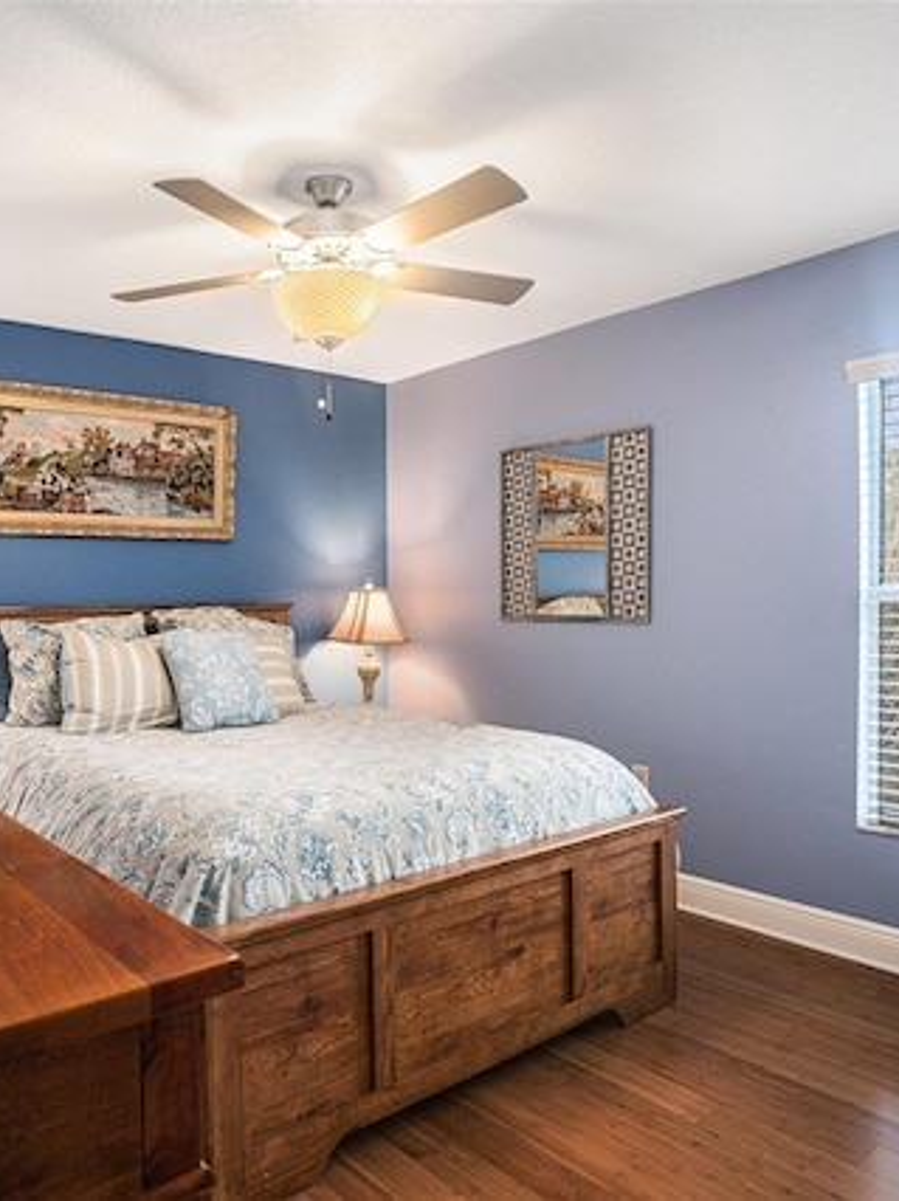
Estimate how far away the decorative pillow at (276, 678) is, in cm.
386.7
